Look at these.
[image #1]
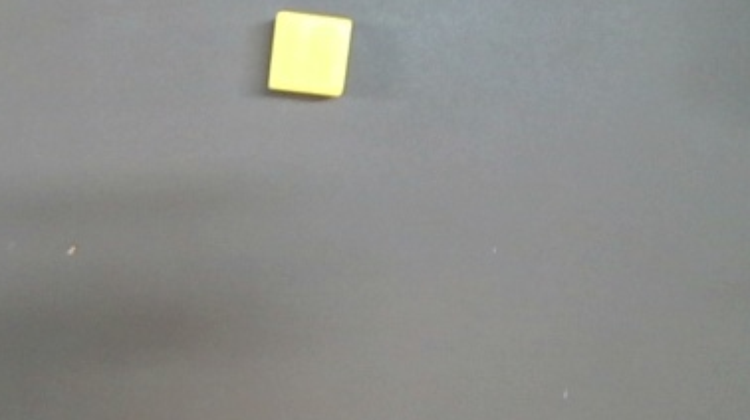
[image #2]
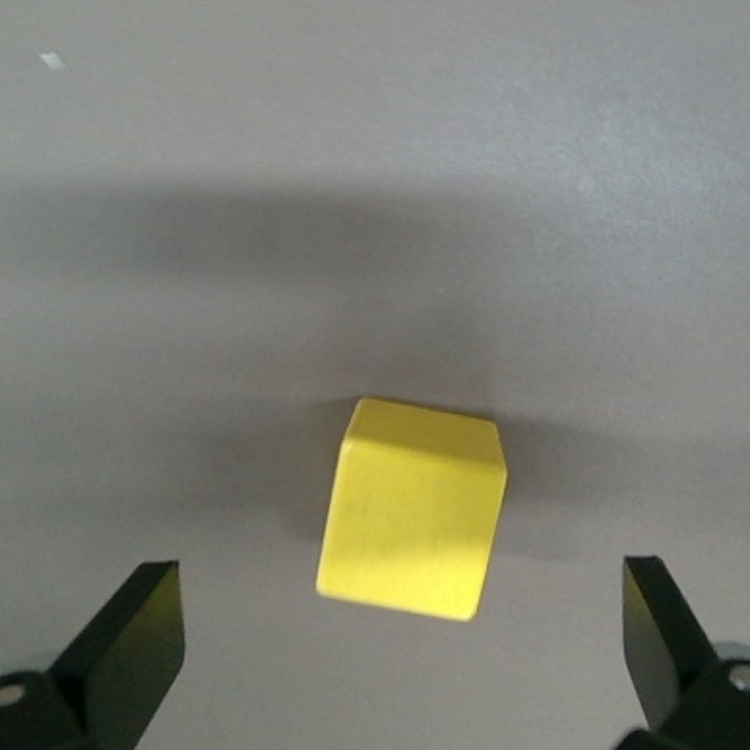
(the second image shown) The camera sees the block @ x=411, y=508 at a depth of 22.2 cm.
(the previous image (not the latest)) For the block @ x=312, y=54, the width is 5.5 cm.
